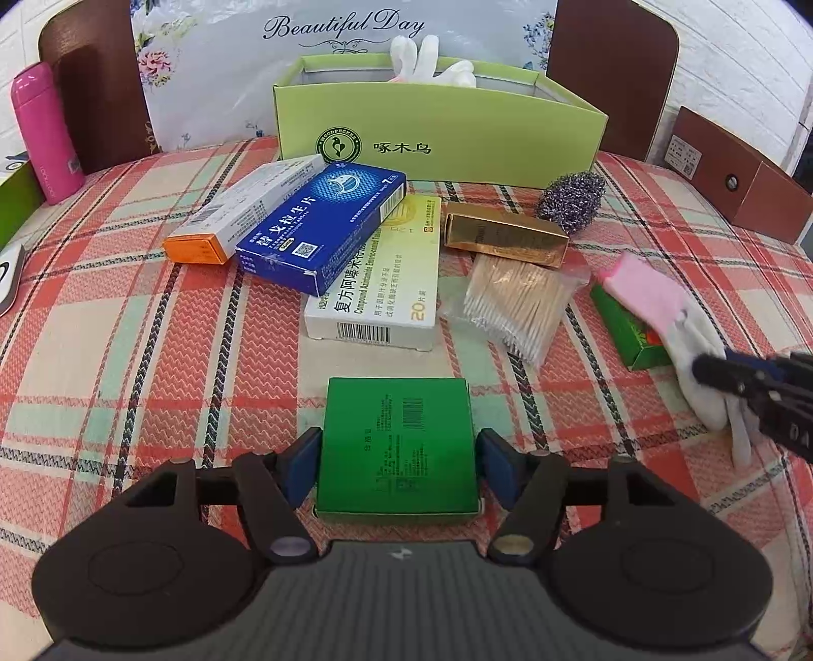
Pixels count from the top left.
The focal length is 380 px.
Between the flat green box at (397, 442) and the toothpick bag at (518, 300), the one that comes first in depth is the flat green box.
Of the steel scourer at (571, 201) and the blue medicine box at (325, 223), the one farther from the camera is the steel scourer.
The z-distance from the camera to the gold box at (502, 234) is 22.5 cm.
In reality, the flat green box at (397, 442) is 5.6 cm wide.
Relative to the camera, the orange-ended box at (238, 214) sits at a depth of 19.8 cm.
